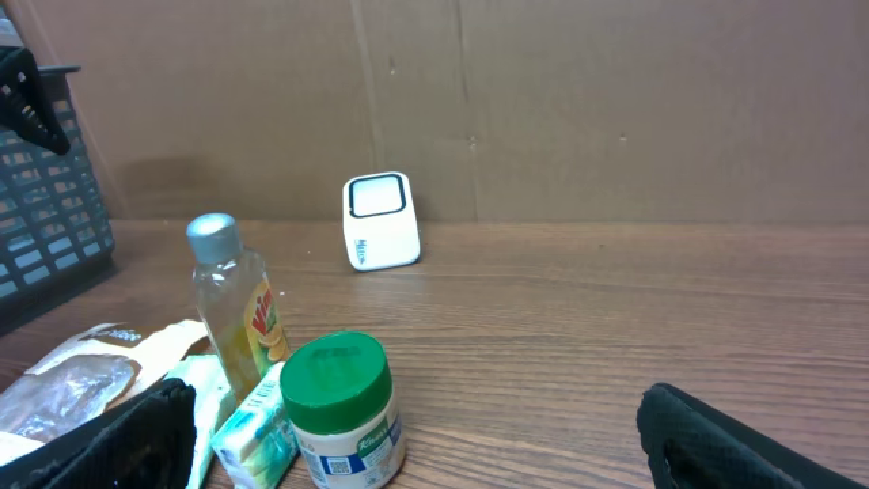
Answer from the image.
Moving straight along its axis, the tool tip reaches the level of the jar @ 336,375 after 13 centimetres.
To reach the jar @ 336,375, the hand has to go left.
